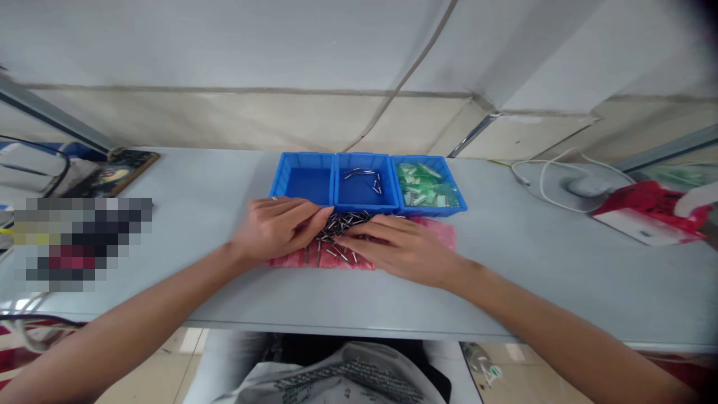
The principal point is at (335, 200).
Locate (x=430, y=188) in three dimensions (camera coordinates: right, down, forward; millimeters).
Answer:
(153, -26, 285)

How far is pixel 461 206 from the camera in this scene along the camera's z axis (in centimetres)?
26.4

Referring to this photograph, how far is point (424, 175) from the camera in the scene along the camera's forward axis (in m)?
0.297

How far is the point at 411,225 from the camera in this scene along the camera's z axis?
0.687ft

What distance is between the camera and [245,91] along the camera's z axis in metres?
0.334

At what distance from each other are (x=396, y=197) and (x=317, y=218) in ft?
0.467

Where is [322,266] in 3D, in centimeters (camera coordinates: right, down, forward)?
(-1.7, 11.9, 23.9)

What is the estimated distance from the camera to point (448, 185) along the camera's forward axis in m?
0.282

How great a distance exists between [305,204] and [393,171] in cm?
18.7

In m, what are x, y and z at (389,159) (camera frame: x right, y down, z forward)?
(0.097, -0.098, 0.319)

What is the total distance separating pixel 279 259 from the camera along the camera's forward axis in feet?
0.803

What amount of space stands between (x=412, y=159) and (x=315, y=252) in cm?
27.6

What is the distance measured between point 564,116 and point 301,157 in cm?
46.1

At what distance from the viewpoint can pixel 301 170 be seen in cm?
37.0

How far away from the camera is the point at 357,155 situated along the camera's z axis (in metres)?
0.326

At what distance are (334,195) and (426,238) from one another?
0.141 m

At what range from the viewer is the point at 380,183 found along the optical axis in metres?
0.338

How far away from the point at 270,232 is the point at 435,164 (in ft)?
1.094

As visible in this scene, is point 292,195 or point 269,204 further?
point 292,195
